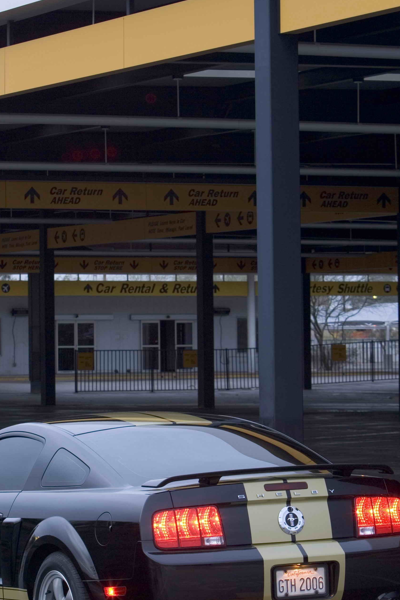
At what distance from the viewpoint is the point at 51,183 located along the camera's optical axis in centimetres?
3261

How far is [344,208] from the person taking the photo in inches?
1353

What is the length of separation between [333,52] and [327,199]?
1730 centimetres

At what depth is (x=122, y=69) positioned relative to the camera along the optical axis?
15.9 metres

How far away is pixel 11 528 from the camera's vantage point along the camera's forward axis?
28.0 feet

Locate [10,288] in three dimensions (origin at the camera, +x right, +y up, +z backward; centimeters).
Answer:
(-808, 51, -6425)

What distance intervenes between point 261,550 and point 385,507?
89cm

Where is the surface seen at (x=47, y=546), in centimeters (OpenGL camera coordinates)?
(-83, -134, -819)

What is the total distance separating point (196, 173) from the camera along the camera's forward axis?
3386 centimetres

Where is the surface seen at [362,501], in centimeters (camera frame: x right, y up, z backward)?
(88, -109, -820)

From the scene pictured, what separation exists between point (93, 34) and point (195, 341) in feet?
181

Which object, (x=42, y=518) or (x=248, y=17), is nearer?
(x=42, y=518)

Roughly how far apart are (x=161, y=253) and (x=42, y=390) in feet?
50.2

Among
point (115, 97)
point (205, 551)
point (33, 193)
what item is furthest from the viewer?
point (33, 193)

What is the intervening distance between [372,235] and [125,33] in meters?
32.6

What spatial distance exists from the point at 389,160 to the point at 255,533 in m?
22.5

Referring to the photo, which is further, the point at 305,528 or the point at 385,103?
the point at 385,103

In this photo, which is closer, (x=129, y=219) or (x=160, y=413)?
(x=160, y=413)

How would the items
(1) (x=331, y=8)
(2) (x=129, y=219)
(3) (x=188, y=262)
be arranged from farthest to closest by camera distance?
(3) (x=188, y=262) > (2) (x=129, y=219) > (1) (x=331, y=8)

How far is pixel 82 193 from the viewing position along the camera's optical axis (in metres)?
33.1

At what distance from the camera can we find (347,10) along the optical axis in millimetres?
13322

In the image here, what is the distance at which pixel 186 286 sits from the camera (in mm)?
62893

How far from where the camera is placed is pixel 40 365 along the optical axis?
42015 millimetres
